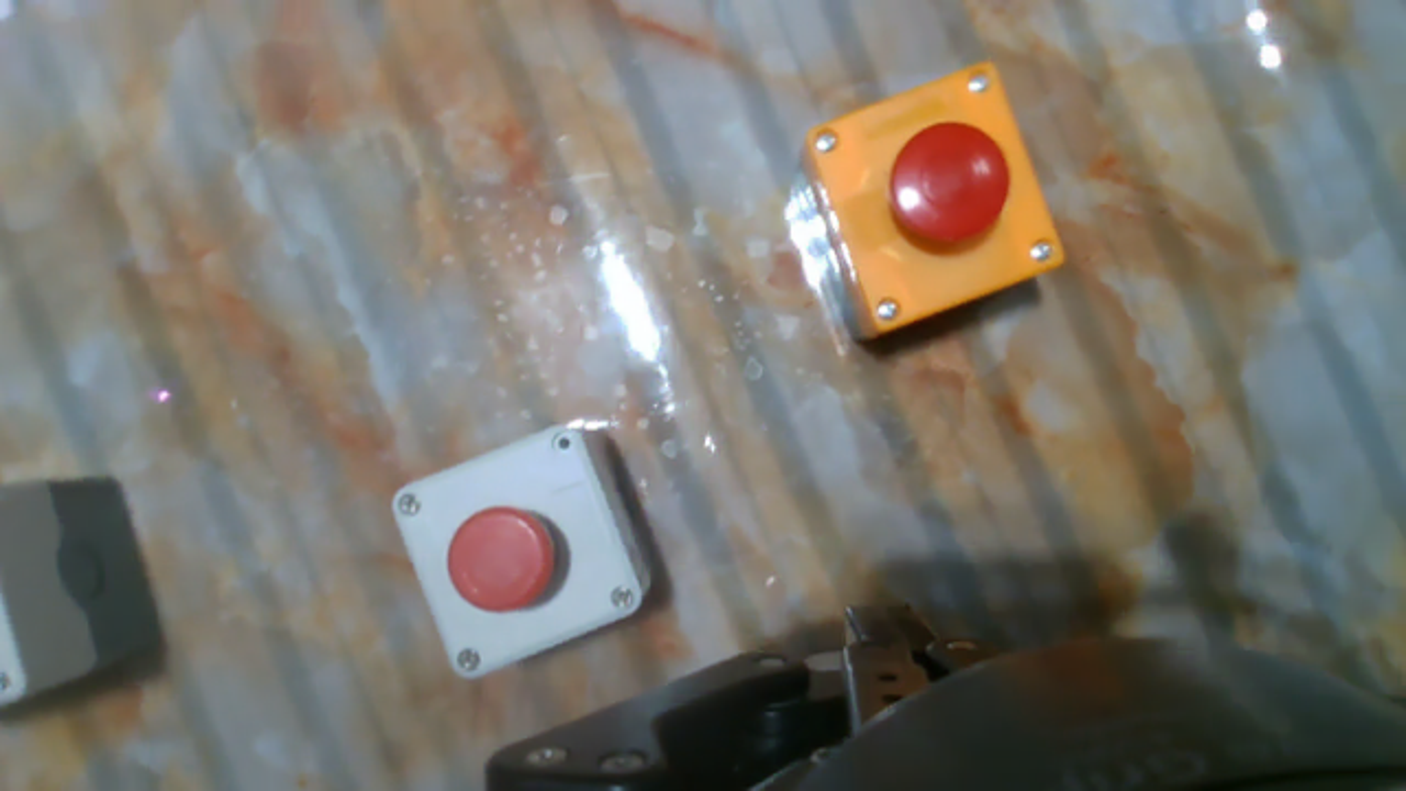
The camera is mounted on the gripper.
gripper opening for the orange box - 7 cm.
